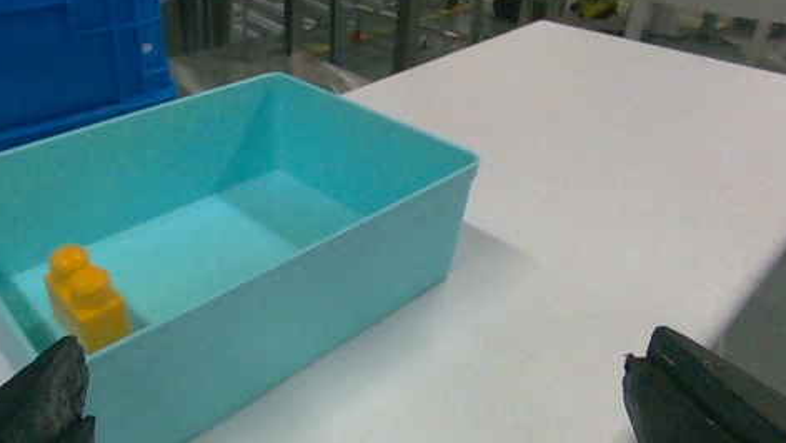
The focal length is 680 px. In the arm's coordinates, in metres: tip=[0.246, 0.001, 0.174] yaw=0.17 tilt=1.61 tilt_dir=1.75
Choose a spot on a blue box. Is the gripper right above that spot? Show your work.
Blue box: at (310, 295)
Spot straight below the gripper: below the picture
Offset right in the picture ≈ -0.007 m
Offset up in the picture ≈ 0.243 m
Picture right, in the arm's axes = (cos(yaw), sin(yaw)) = (cos(0.17), sin(0.17)) = (0.986, 0.169)
Picture up, in the arm's axes = (-sin(yaw), cos(yaw)) = (-0.169, 0.986)
Move = offset right · picture right + offset up · picture up = -0.007 · (0.986, 0.169) + 0.243 · (-0.169, 0.986) = (-0.048, 0.238) m
Goal = tip + move = (0.246, 0.001) + (-0.048, 0.238) = (0.198, 0.239) m
Length of the move = √((-0.048)² + 0.238²) = 0.243 m
Lined up (within 0.02 m)? 0.243 ≥ 0.02, so no
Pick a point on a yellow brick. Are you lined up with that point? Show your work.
Yellow brick: at (87, 298)
Spot straight below the gripper: below the picture
Offset right in the picture ≈ -0.144 m
Offset up in the picture ≈ 0.258 m
Picture right, in the arm's axes = (cos(yaw), sin(yaw)) = (cos(0.17), sin(0.17)) = (0.986, 0.169)
Picture up, in the arm's axes = (-sin(yaw), cos(yaw)) = (-0.169, 0.986)
Move = offset right · picture right + offset up · picture up = -0.144 · (0.986, 0.169) + 0.258 · (-0.169, 0.986) = (-0.186, 0.230) m
Goal = tip + move = (0.246, 0.001) + (-0.186, 0.230) = (0.060, 0.231) m
Length of the move = √((-0.186)² + 0.230²) = 0.296 m
Lined up (within 0.02 m)? 0.296 ≥ 0.02, so no
